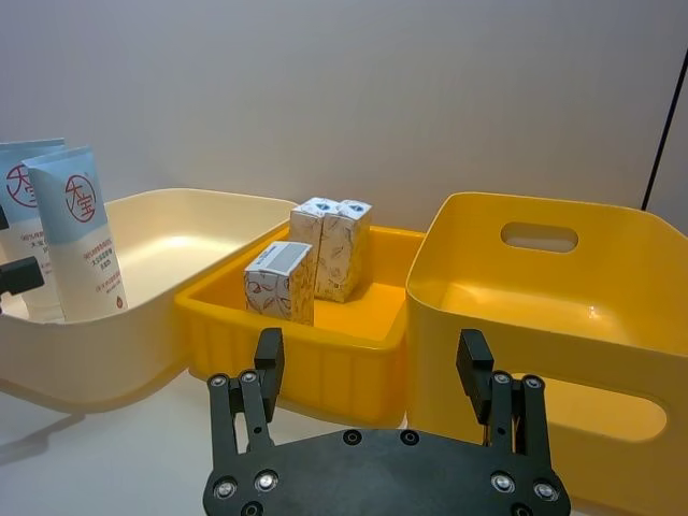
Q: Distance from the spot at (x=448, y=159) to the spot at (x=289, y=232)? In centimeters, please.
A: about 19.8 centimetres
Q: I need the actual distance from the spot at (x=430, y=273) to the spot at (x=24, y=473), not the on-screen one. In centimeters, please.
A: about 32.4 centimetres
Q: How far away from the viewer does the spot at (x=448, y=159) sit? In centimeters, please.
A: about 47.9 centimetres
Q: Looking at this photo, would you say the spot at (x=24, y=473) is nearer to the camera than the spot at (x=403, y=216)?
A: yes
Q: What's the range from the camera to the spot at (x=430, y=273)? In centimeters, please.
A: about 37.8 centimetres
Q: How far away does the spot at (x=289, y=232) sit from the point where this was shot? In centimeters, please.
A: about 44.5 centimetres
